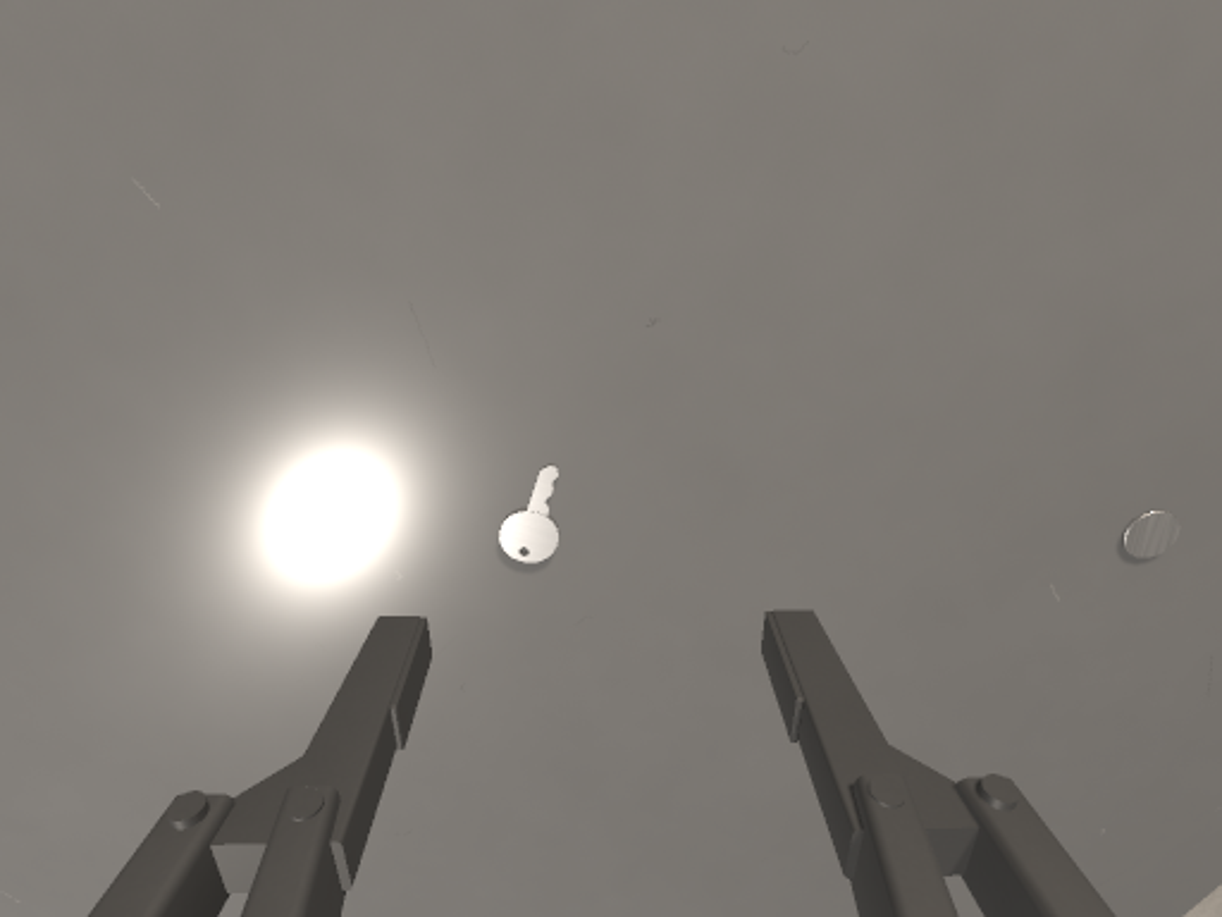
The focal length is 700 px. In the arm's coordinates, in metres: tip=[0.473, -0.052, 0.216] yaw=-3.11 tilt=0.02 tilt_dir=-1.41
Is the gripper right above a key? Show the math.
Key: pixel (533, 521)
Going straight down, the gripper lands at: (595, 406)
Gap right in the picture ≈ -0.024 m
Gap up in the picture ≈ -0.044 m
Picture right, in the arm's axes = (cos(yaw), sin(yaw)) = (cos(-3.11), sin(-3.11)) = (-1.000, -0.032)
Picture up, in the arm's axes = (-sin(yaw), cos(yaw)) = (0.032, -1.000)
Move = gap right · picture right + gap up · picture up = -0.024 · (-1.000, -0.032) + (-0.044) · (0.032, -1.000) = (0.023, 0.045) m
New position = tip + move = (0.473, -0.052) + (0.023, 0.045) = (0.496, -0.007) m
Length of the move = √(0.023² + 0.045²) = 0.051 m
Lined up (within 0.02 m)? 0.051 ≥ 0.02, so no
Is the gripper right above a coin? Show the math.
Coin: pixel (1151, 533)
Going straight down, the gripper lands at: (595, 406)
Gap right in the picture ≈ 0.216 m
Gap up in the picture ≈ -0.055 m
Picture right, in the arm's axes = (cos(yaw), sin(yaw)) = (cos(-3.11), sin(-3.11)) = (-1.000, -0.032)
Picture up, in the arm's axes = (-sin(yaw), cos(yaw)) = (0.032, -1.000)
Move = gap right · picture right + gap up · picture up = 0.216 · (-1.000, -0.032) + (-0.055) · (0.032, -1.000) = (-0.218, 0.048) m
New position = tip + move = (0.473, -0.052) + (-0.218, 0.048) = (0.255, -0.004) m
Length of the move = √((-0.218)² + 0.048²) = 0.223 m
Lined up (within 0.02 m)? 0.223 ≥ 0.02, so no
